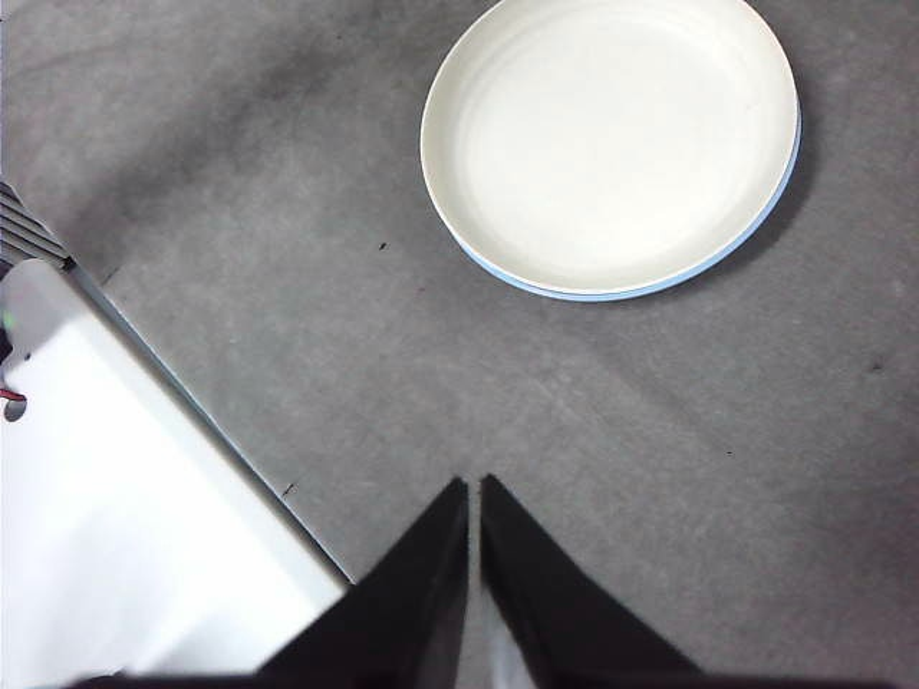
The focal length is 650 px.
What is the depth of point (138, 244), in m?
0.468
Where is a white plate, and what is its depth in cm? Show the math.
Location: (610, 139)
Edge pixels: (421, 150), (796, 150)
Span in the image = 796 - 421 = 375 px
True span ≈ 20.3 cm
Depth = focal length * true span / span in the image = 650 * 20.3 / 375 = 35.2 cm
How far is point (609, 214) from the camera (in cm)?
36.5
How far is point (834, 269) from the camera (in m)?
0.327
